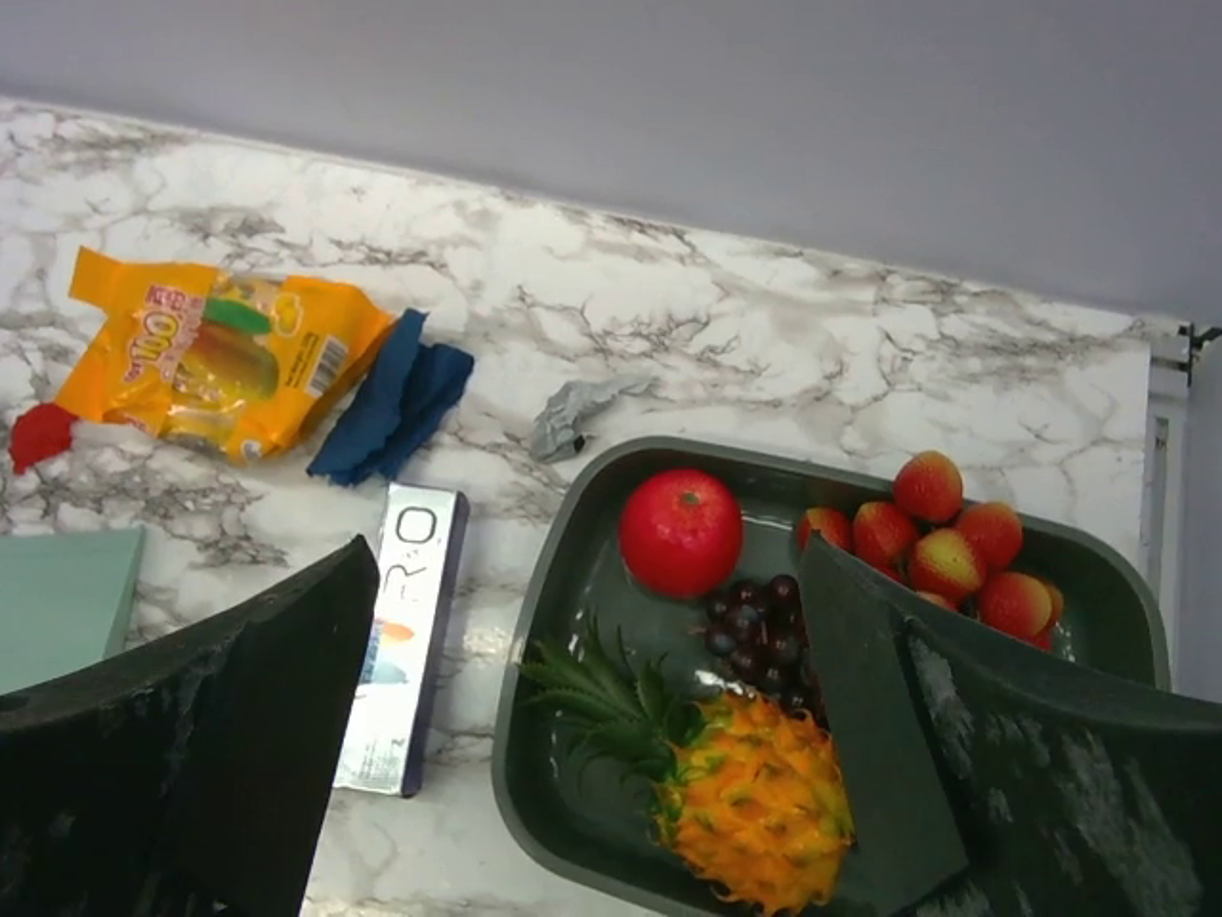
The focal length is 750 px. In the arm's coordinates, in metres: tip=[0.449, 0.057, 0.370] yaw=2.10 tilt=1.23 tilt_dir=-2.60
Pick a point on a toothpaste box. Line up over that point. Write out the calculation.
Toothpaste box: pixel (426, 520)
Where the gripper would land: (634, 679)
Error right in the picture ≈ -0.131 m
Error up in the picture ≈ 0.101 m
Picture right, in the arm's axes = (cos(yaw), sin(yaw)) = (cos(2.10), sin(2.10)) = (-0.505, 0.863)
Picture up, in the arm's axes = (-sin(yaw), cos(yaw)) = (-0.863, -0.505)
Move = error right × picture right + error up × picture up = -0.131 × (-0.505, 0.863) + 0.101 × (-0.863, -0.505) = (-0.021, -0.164) m
Target = tip + move = (0.449, 0.057) + (-0.021, -0.164) = (0.428, -0.107) m
Distance to move = √((-0.021)² + (-0.164)²) = 0.165 m
Lined up to begin with (within 0.02 m)? 0.165 ≥ 0.02, so no
